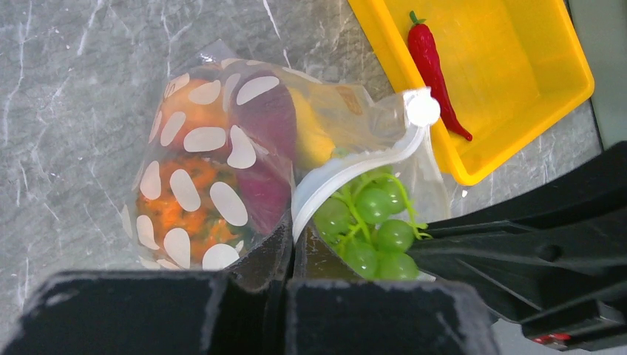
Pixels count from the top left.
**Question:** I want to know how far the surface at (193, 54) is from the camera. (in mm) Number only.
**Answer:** 328

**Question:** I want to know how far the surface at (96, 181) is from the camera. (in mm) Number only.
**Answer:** 305

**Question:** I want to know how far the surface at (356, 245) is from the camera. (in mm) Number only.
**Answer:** 166

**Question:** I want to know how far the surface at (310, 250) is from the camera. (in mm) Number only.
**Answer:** 95

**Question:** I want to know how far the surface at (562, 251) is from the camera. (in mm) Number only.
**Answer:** 135

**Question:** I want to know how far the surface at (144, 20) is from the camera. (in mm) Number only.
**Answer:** 314

